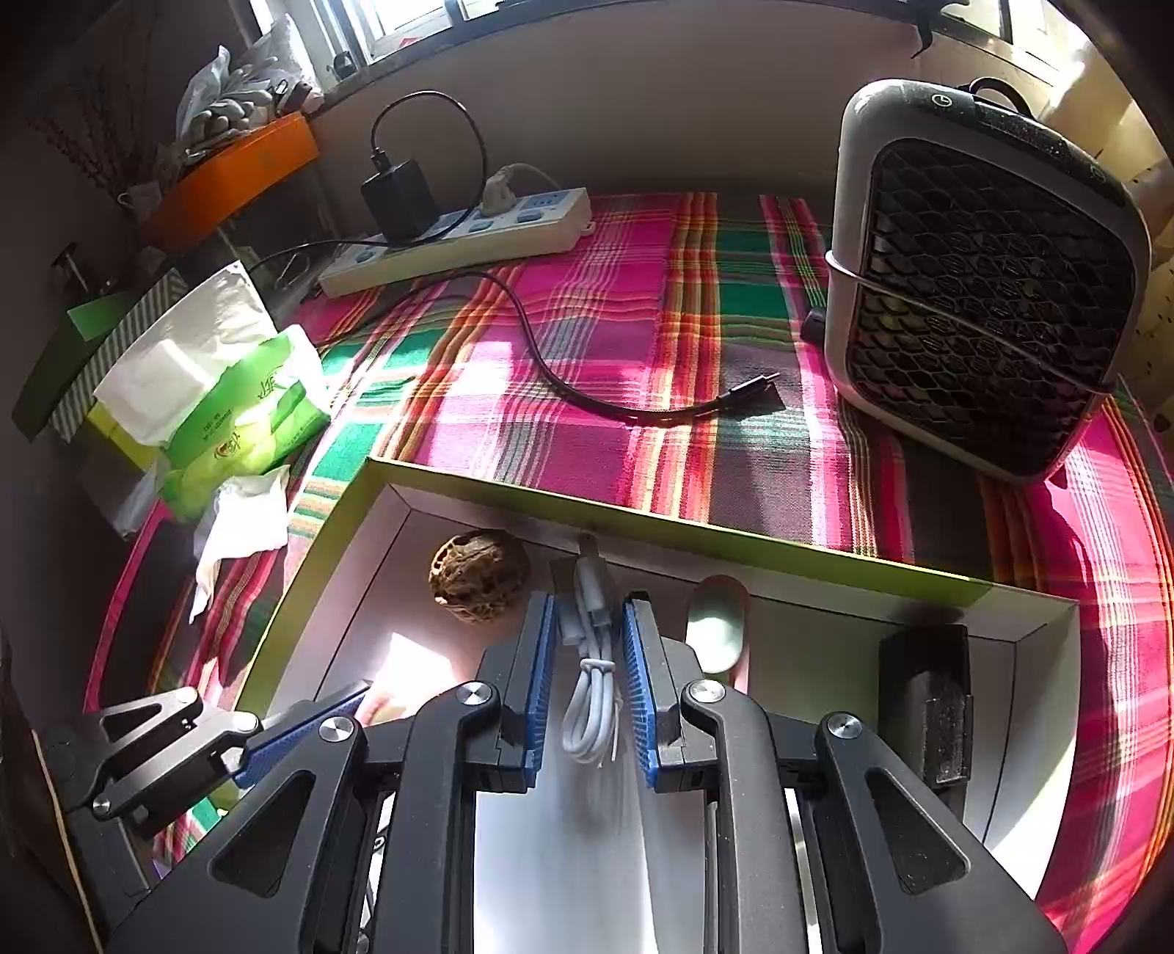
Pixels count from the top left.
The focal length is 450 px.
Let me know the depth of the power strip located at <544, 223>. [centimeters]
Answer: 26.7 cm
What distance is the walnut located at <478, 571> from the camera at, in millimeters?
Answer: 125 mm
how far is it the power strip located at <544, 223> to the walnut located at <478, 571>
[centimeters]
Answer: 24.9 cm
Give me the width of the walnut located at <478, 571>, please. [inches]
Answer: 1.0 in
